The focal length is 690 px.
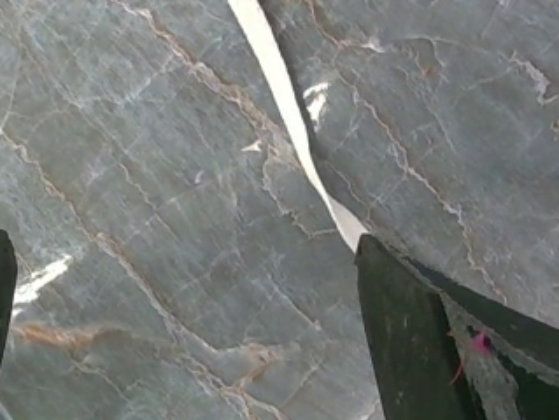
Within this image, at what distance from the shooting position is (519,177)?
0.655 ft

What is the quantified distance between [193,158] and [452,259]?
0.08m

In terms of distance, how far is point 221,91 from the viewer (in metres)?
0.21

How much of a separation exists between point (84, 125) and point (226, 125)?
49 mm

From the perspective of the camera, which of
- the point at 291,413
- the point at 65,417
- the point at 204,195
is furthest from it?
the point at 65,417

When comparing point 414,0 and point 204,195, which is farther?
point 204,195

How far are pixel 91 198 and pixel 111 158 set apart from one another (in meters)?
0.02

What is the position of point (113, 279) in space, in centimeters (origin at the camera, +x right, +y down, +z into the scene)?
(-5.9, 2.4, 24.0)

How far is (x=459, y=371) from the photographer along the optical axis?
9.9 centimetres

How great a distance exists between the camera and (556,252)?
0.20 metres

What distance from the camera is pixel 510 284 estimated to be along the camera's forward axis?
21.1 cm

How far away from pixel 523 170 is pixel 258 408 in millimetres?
119

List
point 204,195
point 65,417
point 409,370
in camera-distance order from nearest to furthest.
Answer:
point 409,370, point 204,195, point 65,417

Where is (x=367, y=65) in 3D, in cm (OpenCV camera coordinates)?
(2.5, -4.1, 19.7)

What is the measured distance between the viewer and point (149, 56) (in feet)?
0.68

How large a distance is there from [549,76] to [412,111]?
36mm

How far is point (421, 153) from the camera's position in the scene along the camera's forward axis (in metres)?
0.20

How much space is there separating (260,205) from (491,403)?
0.14 meters

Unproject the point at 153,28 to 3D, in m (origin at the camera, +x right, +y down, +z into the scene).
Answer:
(-0.039, -0.056, 0.205)

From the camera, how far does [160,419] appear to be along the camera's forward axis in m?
0.26

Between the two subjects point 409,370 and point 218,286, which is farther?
point 218,286

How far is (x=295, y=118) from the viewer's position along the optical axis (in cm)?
20.4

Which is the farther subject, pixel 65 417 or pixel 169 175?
pixel 65 417
